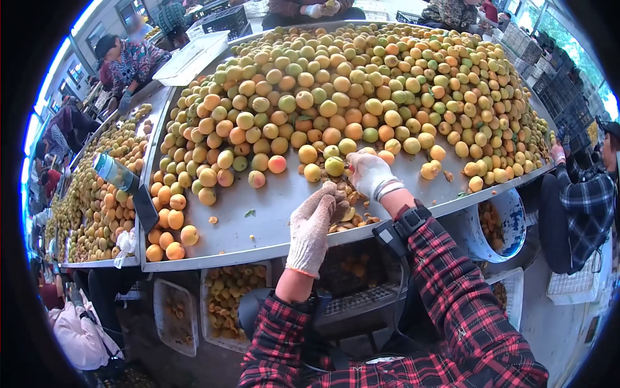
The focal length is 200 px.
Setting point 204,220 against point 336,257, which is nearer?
point 204,220

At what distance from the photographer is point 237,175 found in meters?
0.51

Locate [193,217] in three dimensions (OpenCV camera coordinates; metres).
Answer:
(-0.384, 0.054, 0.472)

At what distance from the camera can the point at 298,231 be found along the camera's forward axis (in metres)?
0.29

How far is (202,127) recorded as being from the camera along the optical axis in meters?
0.46

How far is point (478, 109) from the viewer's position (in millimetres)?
478

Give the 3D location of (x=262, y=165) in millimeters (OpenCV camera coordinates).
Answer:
(-163, -83, 477)

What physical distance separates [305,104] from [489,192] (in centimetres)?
56.3

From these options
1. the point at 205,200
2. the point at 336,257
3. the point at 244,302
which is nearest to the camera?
the point at 244,302

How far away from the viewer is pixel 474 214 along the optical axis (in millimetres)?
513

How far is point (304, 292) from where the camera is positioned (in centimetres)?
28.9

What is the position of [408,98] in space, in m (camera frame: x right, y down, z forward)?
(0.248, -0.308, 0.522)

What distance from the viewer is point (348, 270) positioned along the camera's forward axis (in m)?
0.78

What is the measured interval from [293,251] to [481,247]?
1.970 ft

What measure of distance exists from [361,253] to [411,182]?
1.346 feet

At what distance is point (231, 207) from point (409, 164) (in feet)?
1.64

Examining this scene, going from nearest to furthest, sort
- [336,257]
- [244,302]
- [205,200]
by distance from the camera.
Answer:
[244,302] → [205,200] → [336,257]

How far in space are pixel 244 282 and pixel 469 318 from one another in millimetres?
786

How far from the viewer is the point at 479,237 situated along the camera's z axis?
0.50m

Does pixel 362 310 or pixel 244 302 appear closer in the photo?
pixel 244 302

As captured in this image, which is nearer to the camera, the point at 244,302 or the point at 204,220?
the point at 244,302

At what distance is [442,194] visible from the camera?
1.594 ft

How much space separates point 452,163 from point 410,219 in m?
0.36
